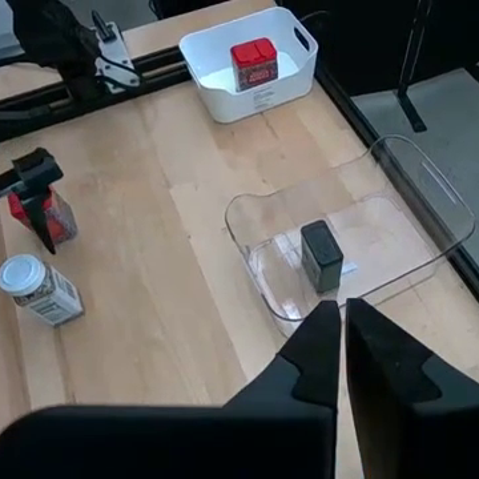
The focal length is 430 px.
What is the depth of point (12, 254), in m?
0.59
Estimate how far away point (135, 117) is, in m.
0.71
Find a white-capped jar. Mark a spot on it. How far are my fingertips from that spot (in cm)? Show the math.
Where the fingertips would meet: pixel (341, 315), depth: about 10.9 cm
White-capped jar: pixel (40, 290), depth: about 46.3 cm
Forward = object depth - fingertip depth = 46.3 - 10.9 = 35.4 cm
Right of the fingertips: about -29.1 cm
Down from the fingertips: about 3.5 cm
Straight-line distance = sqrt(forward^2 + right^2 + down^2) = sqrt(35.4^2 + (-29.1)^2 + 3.5^2) = 46.0 cm
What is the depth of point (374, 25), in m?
1.60
